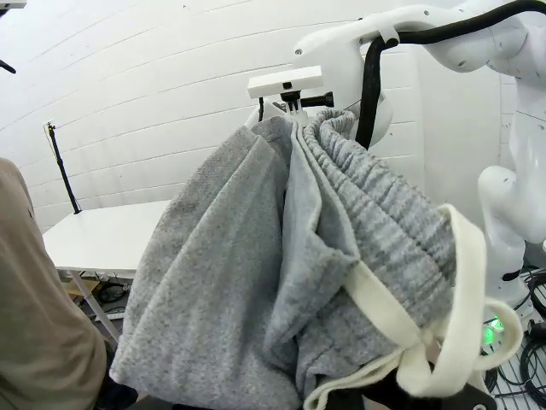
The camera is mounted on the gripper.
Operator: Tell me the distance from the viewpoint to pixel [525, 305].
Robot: Depth: 58.6 centimetres.
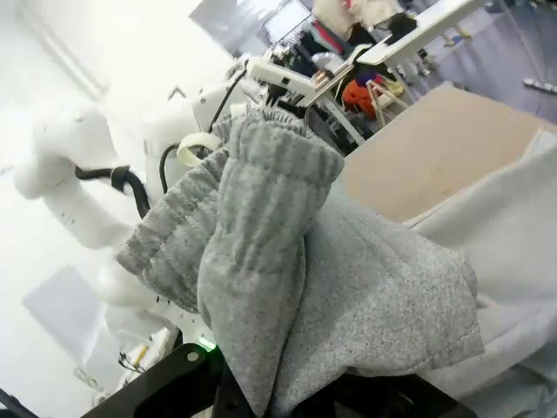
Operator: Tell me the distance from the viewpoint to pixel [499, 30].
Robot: Depth: 263.0 centimetres.
